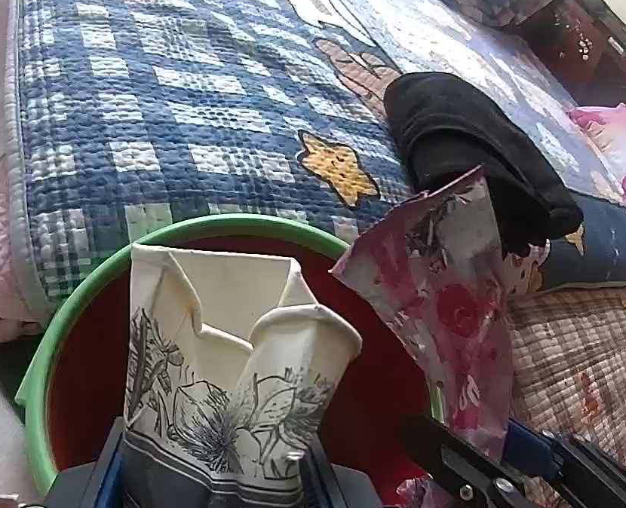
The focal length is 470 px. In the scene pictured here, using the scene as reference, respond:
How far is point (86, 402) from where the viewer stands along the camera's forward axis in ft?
0.83

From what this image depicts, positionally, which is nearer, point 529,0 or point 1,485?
point 1,485

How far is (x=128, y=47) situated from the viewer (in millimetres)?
408

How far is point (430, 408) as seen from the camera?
0.883 feet

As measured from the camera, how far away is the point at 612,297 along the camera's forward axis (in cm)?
99.3

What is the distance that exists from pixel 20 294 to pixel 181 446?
22.5cm

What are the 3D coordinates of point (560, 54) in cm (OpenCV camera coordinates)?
(113.4, -90.1, 172.0)

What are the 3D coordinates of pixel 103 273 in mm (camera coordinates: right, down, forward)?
(-123, 10, 256)

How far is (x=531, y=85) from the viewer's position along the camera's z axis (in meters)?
1.37

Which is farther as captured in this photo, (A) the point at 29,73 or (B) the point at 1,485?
(A) the point at 29,73

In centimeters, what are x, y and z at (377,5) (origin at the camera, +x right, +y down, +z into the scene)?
(17.5, -57.5, 96.5)

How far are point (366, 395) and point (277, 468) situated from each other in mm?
245

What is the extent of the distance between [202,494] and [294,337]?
3.7cm

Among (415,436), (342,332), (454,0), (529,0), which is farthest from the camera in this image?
(529,0)

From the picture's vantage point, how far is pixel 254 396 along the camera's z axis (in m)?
0.09

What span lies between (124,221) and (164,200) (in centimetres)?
3.4

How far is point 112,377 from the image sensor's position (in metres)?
0.29

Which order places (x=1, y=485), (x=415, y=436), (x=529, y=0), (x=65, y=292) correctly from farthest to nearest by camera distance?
(x=529, y=0) → (x=65, y=292) → (x=1, y=485) → (x=415, y=436)

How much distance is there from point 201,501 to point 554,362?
0.72 m

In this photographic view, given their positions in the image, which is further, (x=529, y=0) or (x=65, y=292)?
(x=529, y=0)

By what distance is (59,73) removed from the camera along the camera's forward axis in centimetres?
33.6

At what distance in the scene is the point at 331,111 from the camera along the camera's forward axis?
525mm

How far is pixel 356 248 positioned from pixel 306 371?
0.10 meters
